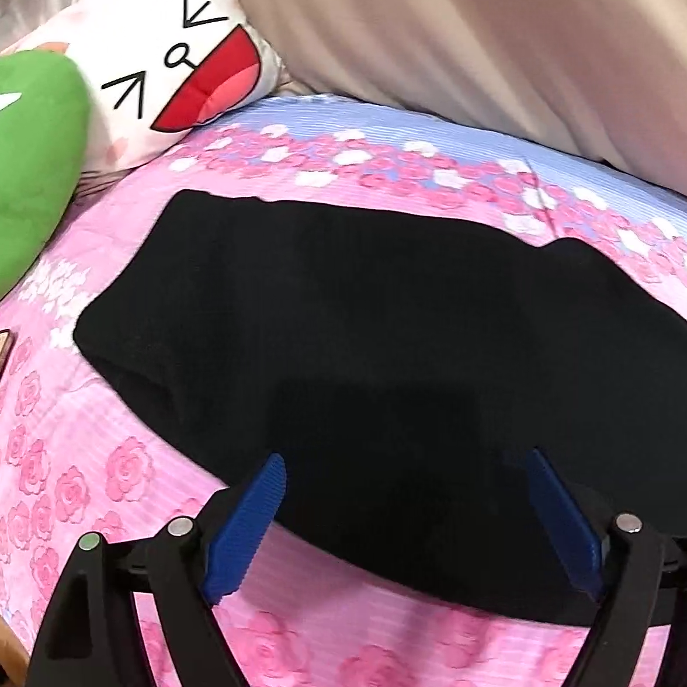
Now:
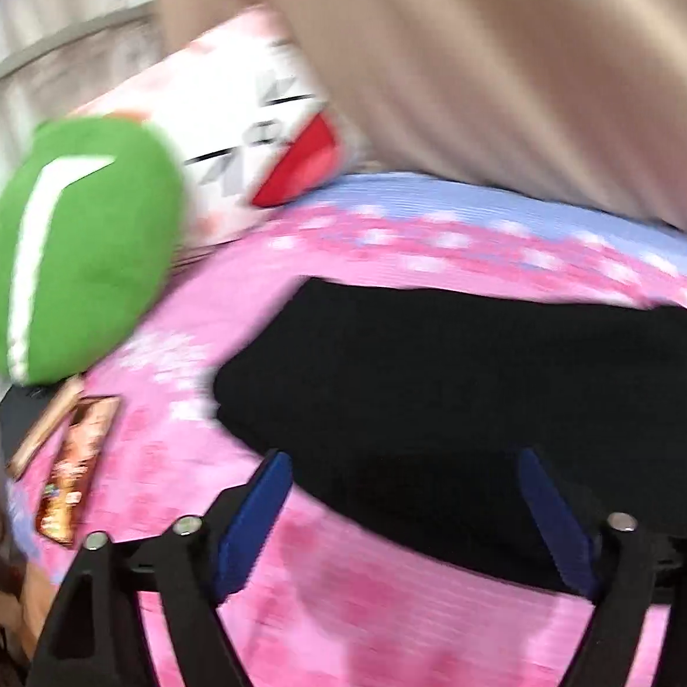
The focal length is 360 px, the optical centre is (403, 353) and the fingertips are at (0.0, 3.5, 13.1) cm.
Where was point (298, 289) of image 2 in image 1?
[169, 203]
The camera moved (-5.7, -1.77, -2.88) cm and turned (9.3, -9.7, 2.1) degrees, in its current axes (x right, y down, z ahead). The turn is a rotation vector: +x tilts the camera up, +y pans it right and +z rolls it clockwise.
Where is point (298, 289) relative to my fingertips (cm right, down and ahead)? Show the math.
Same point in image 1: (169, 203)
Lens distortion: too large to triangulate
Depth by eye ≈ 30.3 cm
Right of the camera ≈ -9.2 cm
Down from the camera ≈ -5.6 cm
Offset = (right, down, depth) - fingertips = (-9.2, -5.6, 30.3) - (0.0, 3.5, 13.1) = (-9.2, -9.1, 17.2) cm
Between the fingers? no
